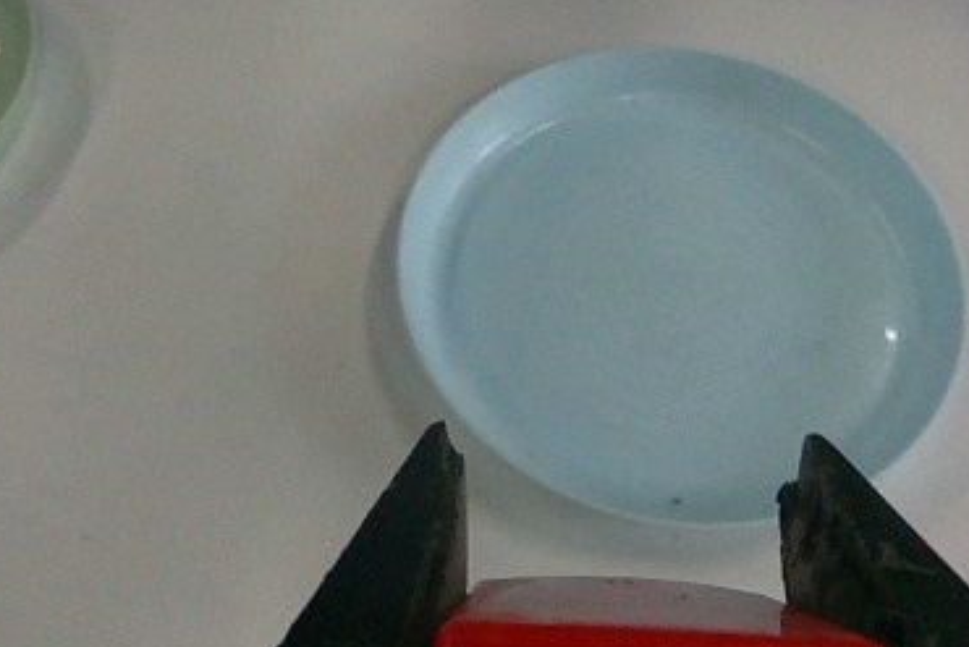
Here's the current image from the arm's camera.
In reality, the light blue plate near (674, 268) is 0.182 meters wide.
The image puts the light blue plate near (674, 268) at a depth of 0.360 meters.
